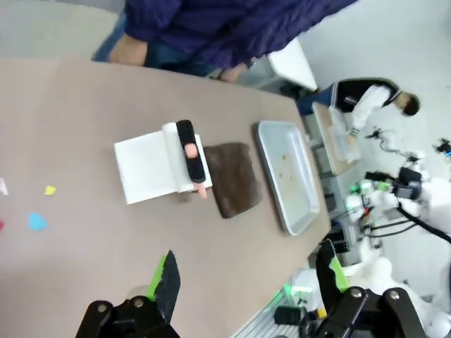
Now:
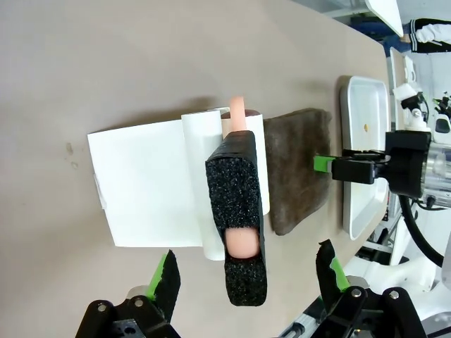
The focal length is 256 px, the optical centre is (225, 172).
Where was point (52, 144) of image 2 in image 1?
[98, 146]
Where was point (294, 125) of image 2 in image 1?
[224, 150]
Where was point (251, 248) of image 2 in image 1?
[195, 150]
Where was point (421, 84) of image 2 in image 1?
[355, 128]
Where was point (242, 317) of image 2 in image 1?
[215, 282]
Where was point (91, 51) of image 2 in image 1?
[114, 107]
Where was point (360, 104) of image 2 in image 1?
[275, 140]
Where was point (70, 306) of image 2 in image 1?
[101, 243]
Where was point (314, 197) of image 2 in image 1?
[248, 197]
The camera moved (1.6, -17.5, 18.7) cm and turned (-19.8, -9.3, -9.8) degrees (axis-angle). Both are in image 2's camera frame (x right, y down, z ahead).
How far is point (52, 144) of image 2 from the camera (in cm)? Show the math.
Match in image 1: (98, 146)
Lens distortion: too large to triangulate
Depth by eye ≈ 17.0 cm
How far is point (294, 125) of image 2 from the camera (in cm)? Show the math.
Match in image 1: (224, 150)
Lens distortion: small
Without the rotation = (224, 150) rotated by (19.8, 9.3, 9.8) degrees = (281, 57)
Parallax in y = 57 - 125 = -68 px
Pixels from centre = 57 - 172 = -115 px
Depth = (focal length · move down - pixels from centre · move ahead) / parallax = (256 · (-17.5) - (-115) · 18.7) / (-68) = (-4480 - (-2150.5)) / (-68) = -2329.5 / (-68) = 34.3 cm
